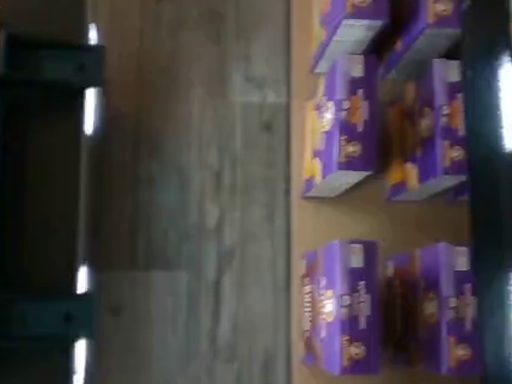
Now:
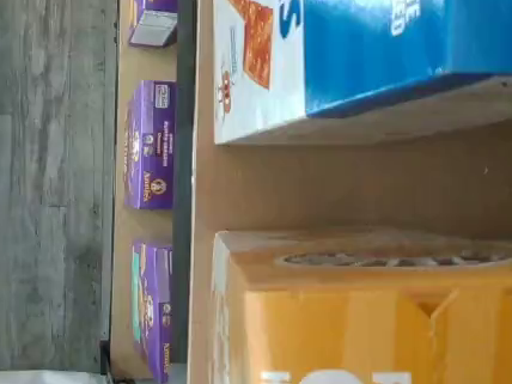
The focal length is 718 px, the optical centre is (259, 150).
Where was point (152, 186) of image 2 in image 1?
[351, 349]
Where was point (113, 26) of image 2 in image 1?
[282, 178]
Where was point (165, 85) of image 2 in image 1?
[359, 244]
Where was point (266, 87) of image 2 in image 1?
out of view
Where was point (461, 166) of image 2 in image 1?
out of view
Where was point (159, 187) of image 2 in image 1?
[358, 350]
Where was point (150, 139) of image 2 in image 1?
[346, 300]
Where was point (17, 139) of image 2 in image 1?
[193, 293]
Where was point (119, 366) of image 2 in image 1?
out of view
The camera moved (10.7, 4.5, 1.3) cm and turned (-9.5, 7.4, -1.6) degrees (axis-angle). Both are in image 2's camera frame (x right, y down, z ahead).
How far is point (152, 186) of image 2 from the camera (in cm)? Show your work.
Match in image 1: (351, 349)
Lens distortion: small
Without the rotation = (351, 349) rotated by (9.5, -7.4, 1.6) degrees = (252, 225)
Disparity in x = 252 - 152 = 100 px
Pixels from centre = 252 - 259 = -7 px
Depth = (focal length · move right - pixels from centre · move ahead) / disparity = (718 · 10.7 - (-7) · 1.3) / 100 = (7682.6 - (-9.1)) / 100 = 7691.7 / 100 = 76.9 cm
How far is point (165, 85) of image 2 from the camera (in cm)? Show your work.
Match in image 1: (359, 244)
Lens distortion: small
Without the rotation = (359, 244) rotated by (9.5, -7.4, 1.6) degrees = (264, 125)
Disparity in x = 264 - 165 = 99 px
Pixels from centre = 264 - 259 = 5 px
Depth = (focal length · move right - pixels from centre · move ahead) / disparity = (718 · 10.7 - 5 · 1.3) / 99 = (7682.6 - 6.5) / 99 = 7676.1 / 99 = 77.5 cm
